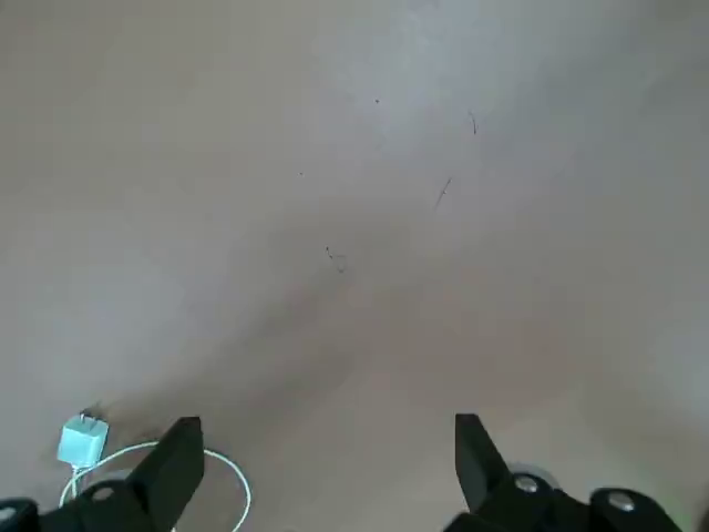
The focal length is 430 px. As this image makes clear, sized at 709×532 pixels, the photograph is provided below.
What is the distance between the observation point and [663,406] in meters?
0.489

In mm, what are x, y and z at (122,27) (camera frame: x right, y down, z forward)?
(-221, -228, 402)

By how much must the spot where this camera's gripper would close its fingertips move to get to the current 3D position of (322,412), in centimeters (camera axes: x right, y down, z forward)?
(-2.9, 11.2, 33.8)

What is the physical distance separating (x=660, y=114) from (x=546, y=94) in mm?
115

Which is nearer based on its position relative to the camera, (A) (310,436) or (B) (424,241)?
(B) (424,241)

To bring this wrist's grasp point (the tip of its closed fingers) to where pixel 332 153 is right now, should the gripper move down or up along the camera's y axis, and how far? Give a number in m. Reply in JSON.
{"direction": "up", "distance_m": 0.169}

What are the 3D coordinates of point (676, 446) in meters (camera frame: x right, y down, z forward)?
(0.376, 0.209, 0.500)

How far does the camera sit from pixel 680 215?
439 mm

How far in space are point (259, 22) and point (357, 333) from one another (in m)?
0.323

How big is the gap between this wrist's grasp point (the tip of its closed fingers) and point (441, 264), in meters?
0.319

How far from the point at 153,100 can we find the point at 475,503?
0.443m

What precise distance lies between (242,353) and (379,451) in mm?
199

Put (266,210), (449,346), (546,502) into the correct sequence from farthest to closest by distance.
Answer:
(449,346)
(266,210)
(546,502)

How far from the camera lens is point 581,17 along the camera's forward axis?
15.66 inches

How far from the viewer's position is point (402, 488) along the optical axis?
0.515 meters

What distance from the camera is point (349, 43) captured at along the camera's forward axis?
0.404 meters

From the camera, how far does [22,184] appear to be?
436 mm

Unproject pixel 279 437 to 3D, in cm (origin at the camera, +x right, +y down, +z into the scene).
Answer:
(-8.9, 19.8, 50.1)

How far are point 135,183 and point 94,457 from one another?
0.313 metres

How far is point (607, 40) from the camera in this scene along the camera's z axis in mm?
402

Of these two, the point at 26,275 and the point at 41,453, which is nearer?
the point at 26,275

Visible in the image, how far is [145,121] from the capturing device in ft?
1.383

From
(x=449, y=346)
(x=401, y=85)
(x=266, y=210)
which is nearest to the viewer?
(x=401, y=85)

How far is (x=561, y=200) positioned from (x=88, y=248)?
496mm

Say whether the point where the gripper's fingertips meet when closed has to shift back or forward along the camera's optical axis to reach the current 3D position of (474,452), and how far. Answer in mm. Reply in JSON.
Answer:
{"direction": "back", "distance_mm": 42}

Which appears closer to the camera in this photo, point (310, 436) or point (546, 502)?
point (546, 502)

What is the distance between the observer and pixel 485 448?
115 millimetres
